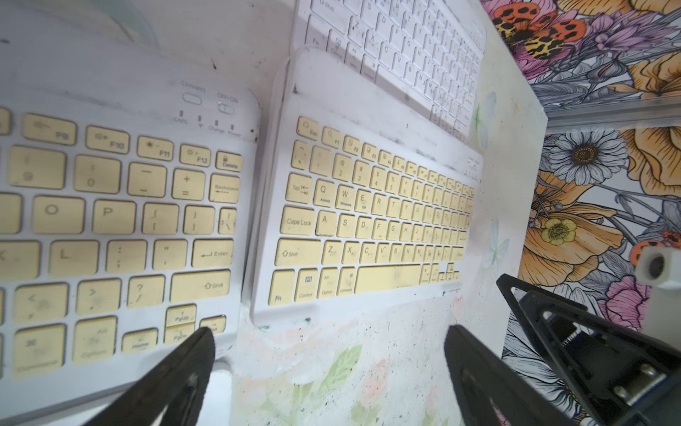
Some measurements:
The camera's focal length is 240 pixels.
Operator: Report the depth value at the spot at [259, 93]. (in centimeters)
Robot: The camera is 14.4 cm from the spot at [259, 93].
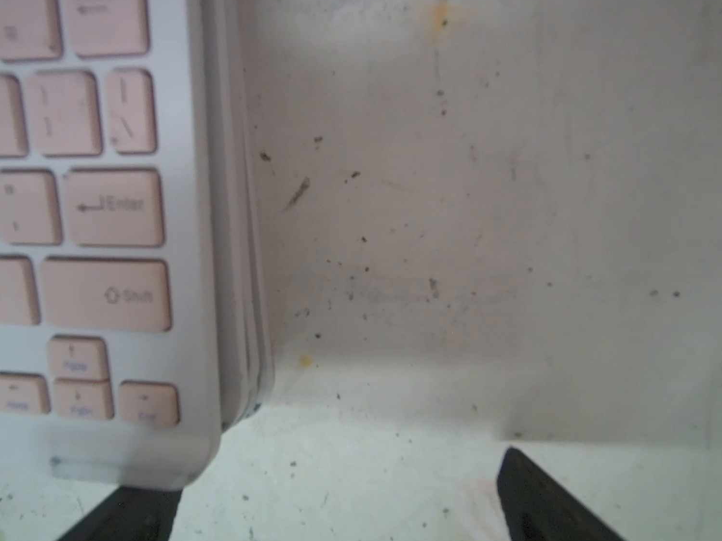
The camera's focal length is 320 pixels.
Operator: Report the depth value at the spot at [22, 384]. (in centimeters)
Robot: The camera is 7.3 cm from the spot at [22, 384].
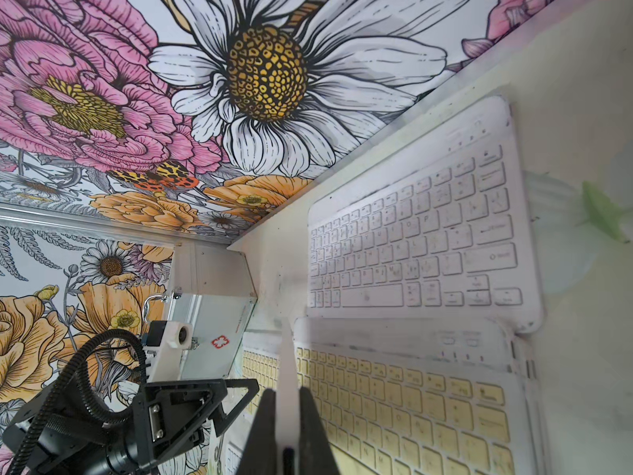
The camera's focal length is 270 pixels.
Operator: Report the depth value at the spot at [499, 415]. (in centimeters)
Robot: The camera is 15.6 cm from the spot at [499, 415].
